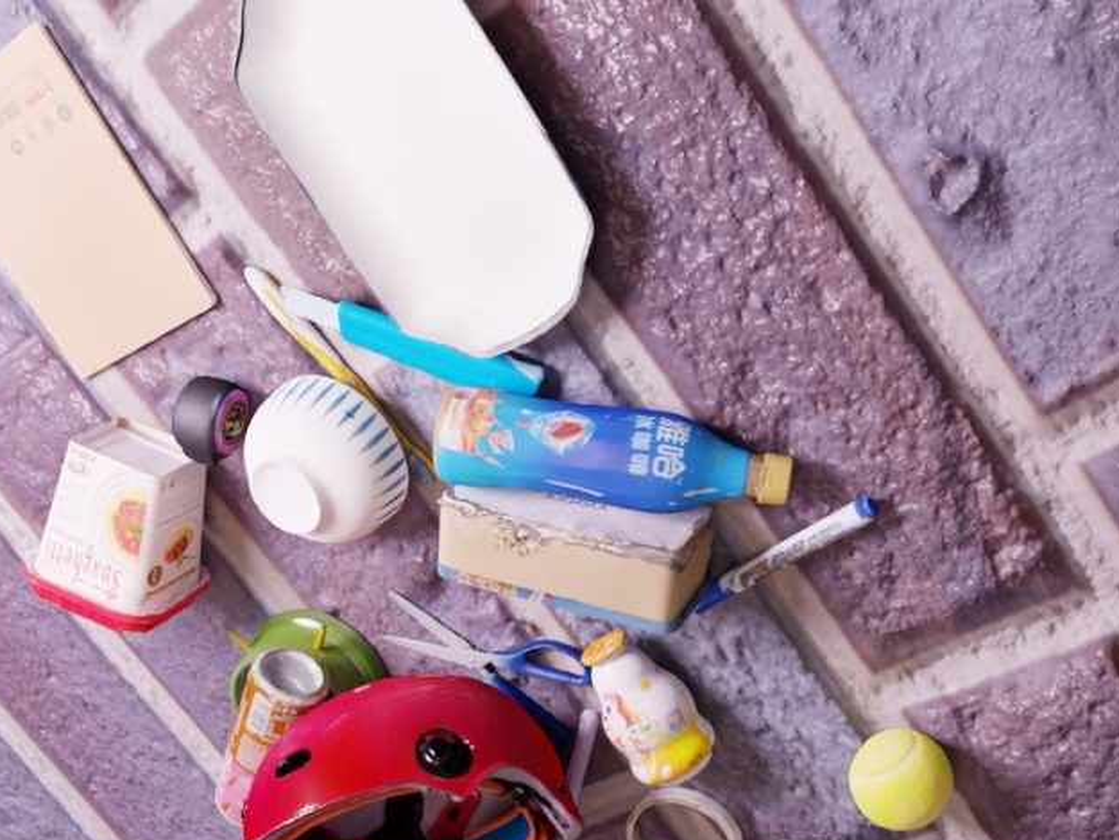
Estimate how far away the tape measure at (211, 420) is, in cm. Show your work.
Edge pixels: (209, 375), (209, 465)
True size parallel to the image plane ≈ 6.2 cm
Size in the image = 465 − 375 = 90 px
Focal length ≈ 1640 px
Distance from the camera = focal length × true size / size in the image = 1640 × 6.2 / 90 = 113.0 cm
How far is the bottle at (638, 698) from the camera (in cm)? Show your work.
Edge pixels: (597, 639), (690, 779)
True size parallel to the image plane ≈ 11.5 cm
Size in the image = √((690 − 597)² + (779 − 639)²) = 168 px
Distance from the camera = focal length × true size / size in the image = 1640 × 11.5 / 168 = 112.3 cm
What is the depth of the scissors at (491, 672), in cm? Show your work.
Edge pixels: (384, 636), (567, 754)
True size parallel to the image plane ≈ 15.8 cm
Size in the image = √((567 − 384)² + (754 − 636)²) = 218 px
Distance from the camera = focal length × true size / size in the image = 1640 × 15.8 / 218 = 118.9 cm
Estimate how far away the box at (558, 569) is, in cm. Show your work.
Edge pixels: (438, 550), (707, 572)
True size parallel to the image plane ≈ 17.3 cm
Size in the image = √((707 − 438)² + (572 − 550)²) = 270 px
Distance from the camera = focal length × true size / size in the image = 1640 × 17.3 / 270 = 105.1 cm
